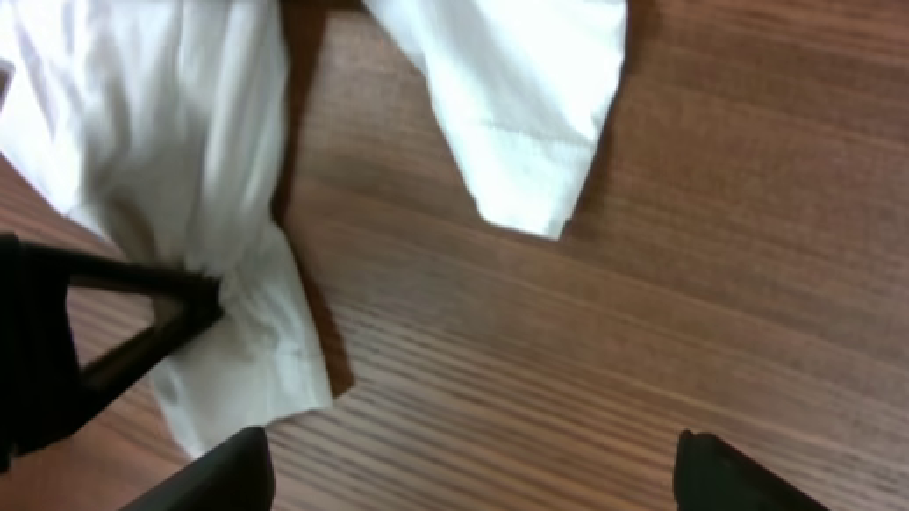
Input: what sideways move puts the gripper in line with the white cloth seen at (137, 132) in cm?
Output: left by 13.4
Input: I need the approach-axis distance from the fingertips to the white cloth seen at (137, 132). Measure in cm.
Output: 14.1
